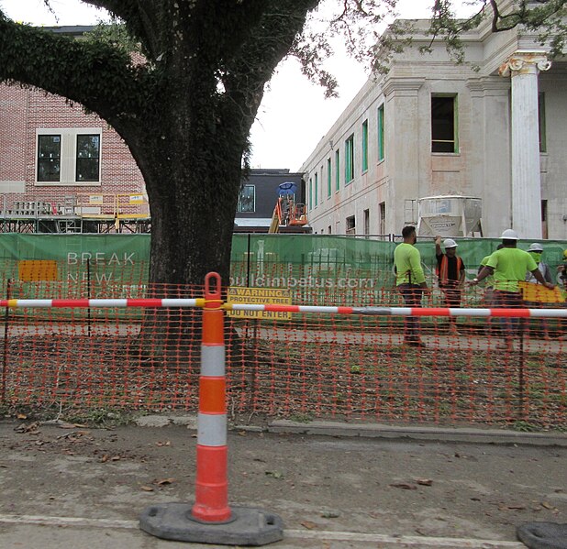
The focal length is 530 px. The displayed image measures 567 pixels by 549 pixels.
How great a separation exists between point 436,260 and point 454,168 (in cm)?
1055

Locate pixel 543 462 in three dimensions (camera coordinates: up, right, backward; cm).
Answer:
(-153, 212, -431)

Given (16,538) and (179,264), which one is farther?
(179,264)

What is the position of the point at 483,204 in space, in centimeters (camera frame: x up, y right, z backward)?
(260, 743, -1967)

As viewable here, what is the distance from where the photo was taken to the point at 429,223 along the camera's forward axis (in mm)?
18219

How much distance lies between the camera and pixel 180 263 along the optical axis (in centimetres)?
638

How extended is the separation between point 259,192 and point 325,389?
1506 inches

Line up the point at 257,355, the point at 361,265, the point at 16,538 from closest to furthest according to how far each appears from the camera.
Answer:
the point at 16,538
the point at 257,355
the point at 361,265

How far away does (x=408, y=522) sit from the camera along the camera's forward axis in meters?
3.21

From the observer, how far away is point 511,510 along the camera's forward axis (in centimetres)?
341

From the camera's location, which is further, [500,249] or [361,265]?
[361,265]

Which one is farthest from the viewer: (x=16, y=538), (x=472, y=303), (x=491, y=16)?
(x=491, y=16)

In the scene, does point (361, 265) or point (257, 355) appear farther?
point (361, 265)

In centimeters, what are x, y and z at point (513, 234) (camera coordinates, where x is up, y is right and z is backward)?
(61, 350, -805)

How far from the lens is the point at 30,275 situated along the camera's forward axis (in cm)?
1009

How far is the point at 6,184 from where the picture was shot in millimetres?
22797

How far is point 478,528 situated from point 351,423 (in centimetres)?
187

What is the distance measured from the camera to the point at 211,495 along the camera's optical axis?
116 inches

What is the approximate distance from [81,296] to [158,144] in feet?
10.7

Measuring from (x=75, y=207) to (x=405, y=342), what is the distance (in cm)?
1949

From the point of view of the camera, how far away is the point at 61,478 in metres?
3.74

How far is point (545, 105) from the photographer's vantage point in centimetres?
1983

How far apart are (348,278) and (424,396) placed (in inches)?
199
